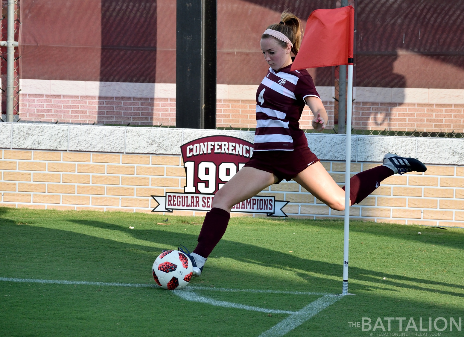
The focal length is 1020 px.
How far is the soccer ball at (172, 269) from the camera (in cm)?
777.3
